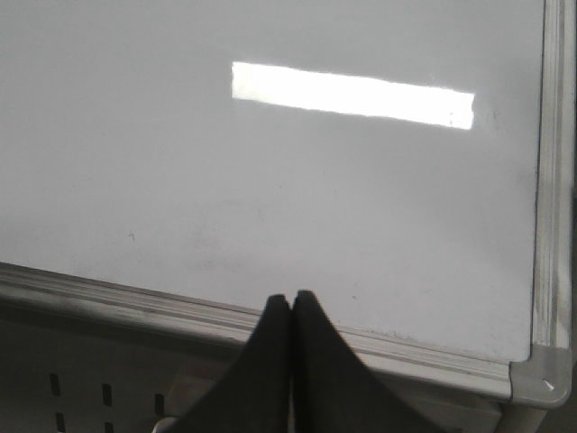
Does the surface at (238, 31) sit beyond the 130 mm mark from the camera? Yes
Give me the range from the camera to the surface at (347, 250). 243 mm
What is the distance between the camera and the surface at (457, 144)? 255 mm
